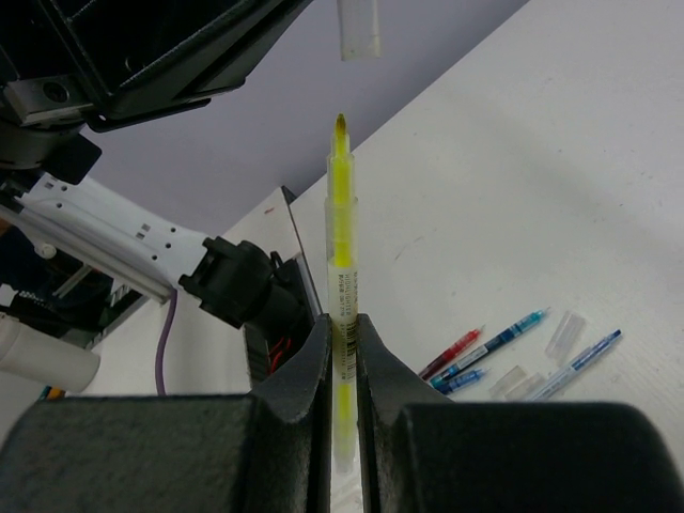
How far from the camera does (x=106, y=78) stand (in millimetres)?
115

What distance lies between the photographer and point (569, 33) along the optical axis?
1.732 feet

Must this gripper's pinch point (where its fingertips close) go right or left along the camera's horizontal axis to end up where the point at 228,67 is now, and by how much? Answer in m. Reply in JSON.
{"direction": "left", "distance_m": 0.035}

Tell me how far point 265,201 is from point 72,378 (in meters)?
0.49

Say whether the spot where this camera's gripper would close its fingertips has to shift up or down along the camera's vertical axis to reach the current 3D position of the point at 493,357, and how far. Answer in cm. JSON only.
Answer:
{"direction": "down", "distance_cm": 6.4}

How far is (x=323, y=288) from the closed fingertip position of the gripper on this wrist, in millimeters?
405

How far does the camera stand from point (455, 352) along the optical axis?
0.39m

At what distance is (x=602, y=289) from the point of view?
0.34 metres

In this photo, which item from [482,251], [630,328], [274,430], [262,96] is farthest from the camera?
[262,96]

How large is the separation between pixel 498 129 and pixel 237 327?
39.2 centimetres

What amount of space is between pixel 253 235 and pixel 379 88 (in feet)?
1.05

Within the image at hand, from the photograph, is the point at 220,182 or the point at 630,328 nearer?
the point at 630,328

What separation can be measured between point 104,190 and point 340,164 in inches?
15.51

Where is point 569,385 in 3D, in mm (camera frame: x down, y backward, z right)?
(93, -318, 167)

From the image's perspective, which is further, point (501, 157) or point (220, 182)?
point (220, 182)

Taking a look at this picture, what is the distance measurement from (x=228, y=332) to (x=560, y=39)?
0.60 metres

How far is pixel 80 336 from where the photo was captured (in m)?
1.73

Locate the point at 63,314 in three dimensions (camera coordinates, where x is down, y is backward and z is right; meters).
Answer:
(0.202, -1.626, -1.122)

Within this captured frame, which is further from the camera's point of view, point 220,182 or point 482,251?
point 220,182

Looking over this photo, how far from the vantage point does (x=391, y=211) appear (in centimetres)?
55.2

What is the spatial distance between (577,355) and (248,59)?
1.042 ft

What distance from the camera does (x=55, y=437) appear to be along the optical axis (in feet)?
0.11

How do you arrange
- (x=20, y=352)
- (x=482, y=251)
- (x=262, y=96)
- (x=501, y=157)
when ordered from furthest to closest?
(x=20, y=352), (x=262, y=96), (x=501, y=157), (x=482, y=251)

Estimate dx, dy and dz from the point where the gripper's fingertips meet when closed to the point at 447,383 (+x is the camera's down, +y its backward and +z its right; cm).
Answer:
(8.9, -22.6, 8.8)

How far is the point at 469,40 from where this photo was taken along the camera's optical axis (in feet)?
2.19

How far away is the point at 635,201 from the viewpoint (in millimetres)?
363

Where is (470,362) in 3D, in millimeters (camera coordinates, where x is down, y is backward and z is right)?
(88, -372, 107)
